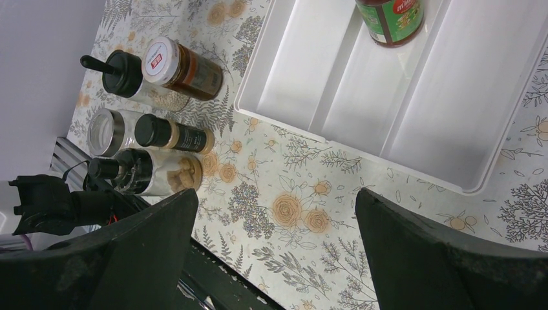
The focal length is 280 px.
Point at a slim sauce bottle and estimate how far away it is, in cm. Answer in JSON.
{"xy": [393, 16], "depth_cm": 23.8}
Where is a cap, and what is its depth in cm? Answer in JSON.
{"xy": [160, 62], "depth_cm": 34.9}
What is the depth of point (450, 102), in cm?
26.4
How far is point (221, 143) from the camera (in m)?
0.41
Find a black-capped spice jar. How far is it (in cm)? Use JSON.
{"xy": [160, 132], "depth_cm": 33.8}
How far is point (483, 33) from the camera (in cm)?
25.6
